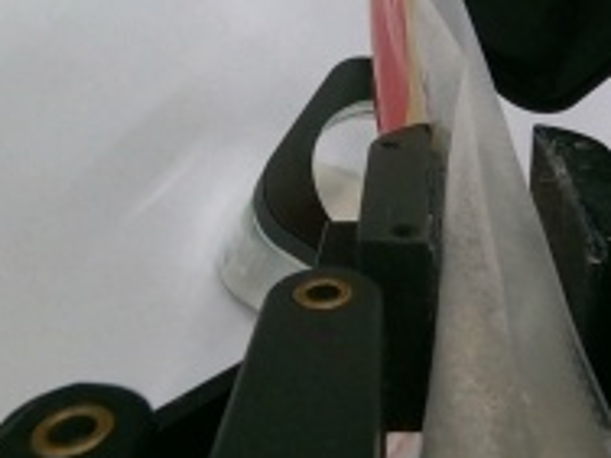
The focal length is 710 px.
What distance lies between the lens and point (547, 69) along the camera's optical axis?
8.41 inches

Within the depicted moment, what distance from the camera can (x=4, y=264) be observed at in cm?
26.4

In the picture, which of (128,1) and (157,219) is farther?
(128,1)

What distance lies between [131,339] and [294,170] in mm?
96

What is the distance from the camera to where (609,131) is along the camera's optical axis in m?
0.361

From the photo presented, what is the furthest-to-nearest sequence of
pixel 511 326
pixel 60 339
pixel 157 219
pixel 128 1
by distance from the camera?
pixel 128 1
pixel 157 219
pixel 60 339
pixel 511 326

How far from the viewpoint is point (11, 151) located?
27.8 cm

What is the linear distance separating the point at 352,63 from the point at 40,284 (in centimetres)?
13.4

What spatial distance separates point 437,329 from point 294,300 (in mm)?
17

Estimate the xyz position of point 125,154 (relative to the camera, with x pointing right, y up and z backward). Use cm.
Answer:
(-6.9, 3.0, -28.9)

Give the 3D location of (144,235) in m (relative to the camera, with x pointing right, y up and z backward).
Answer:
(-0.059, -0.002, -0.280)

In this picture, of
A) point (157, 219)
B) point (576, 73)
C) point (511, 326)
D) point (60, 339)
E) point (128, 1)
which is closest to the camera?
point (511, 326)

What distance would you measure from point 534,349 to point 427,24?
0.068m

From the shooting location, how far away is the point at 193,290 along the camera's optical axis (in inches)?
10.96

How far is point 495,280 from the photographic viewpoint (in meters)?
0.081

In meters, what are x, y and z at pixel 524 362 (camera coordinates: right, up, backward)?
(0.024, -0.014, -0.074)

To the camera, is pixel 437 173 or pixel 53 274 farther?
pixel 53 274

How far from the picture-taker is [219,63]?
1.027ft

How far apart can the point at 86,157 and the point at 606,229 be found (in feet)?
0.785

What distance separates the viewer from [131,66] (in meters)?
0.301

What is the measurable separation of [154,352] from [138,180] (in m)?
0.067

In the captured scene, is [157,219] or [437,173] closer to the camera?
[437,173]

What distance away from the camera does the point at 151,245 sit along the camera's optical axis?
27.9cm
